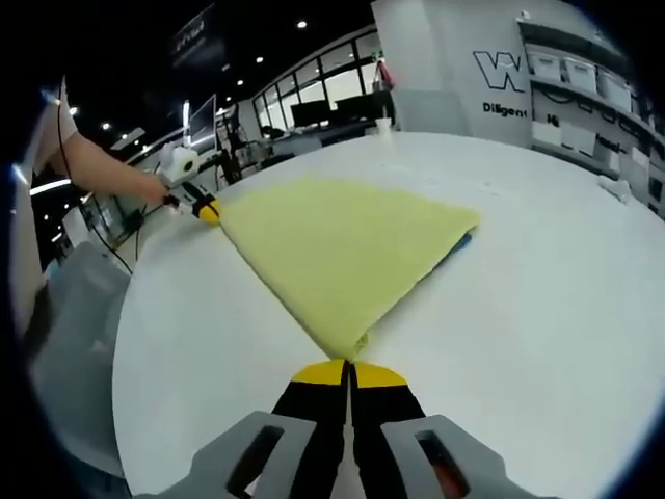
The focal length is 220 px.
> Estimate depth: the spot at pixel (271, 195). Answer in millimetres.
386 mm
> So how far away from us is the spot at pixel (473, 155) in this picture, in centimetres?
45.2 cm
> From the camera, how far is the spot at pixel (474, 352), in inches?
4.3 in
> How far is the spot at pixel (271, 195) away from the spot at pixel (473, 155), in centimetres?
49.7 cm
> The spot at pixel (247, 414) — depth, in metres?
0.102 m
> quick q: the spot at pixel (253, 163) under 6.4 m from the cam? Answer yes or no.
yes
